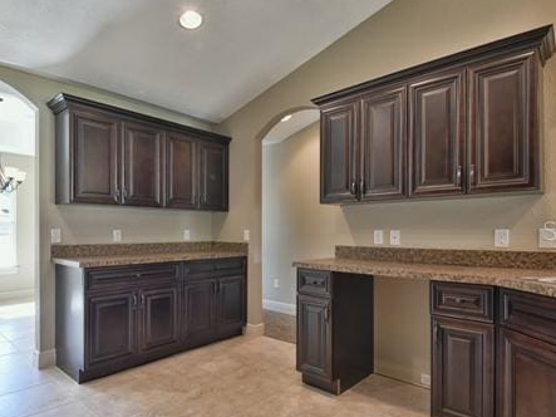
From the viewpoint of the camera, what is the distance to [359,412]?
97.4 inches

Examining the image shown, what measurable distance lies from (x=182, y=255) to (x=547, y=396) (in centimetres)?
305

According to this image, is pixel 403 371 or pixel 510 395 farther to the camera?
pixel 403 371

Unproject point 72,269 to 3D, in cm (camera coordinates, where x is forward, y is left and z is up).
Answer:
(299, 178, -53)

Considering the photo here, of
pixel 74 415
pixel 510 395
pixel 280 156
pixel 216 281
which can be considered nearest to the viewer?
pixel 510 395

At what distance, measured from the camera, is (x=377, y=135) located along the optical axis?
2.94m

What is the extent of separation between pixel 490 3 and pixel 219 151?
297 cm

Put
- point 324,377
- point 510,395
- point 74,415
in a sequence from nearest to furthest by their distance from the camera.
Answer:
point 510,395 → point 74,415 → point 324,377

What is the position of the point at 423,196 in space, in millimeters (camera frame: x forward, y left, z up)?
(2718, -1062, 79)

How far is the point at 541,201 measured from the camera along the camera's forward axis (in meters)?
2.50

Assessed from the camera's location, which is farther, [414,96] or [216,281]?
[216,281]

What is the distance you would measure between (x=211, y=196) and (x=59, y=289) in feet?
6.31

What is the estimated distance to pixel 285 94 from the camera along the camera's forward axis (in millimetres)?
4104

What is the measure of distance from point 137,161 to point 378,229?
2.45 meters

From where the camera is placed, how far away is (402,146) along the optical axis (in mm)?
2812

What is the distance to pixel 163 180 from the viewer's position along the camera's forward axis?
12.7ft

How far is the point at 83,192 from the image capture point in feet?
10.5

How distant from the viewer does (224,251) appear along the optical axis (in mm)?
4421

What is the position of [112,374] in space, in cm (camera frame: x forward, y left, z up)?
(299, 145, -145)

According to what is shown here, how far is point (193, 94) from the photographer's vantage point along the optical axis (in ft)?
13.4

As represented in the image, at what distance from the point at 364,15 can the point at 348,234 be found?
1.97 m

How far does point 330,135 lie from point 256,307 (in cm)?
226

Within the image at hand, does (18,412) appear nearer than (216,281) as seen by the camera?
Yes
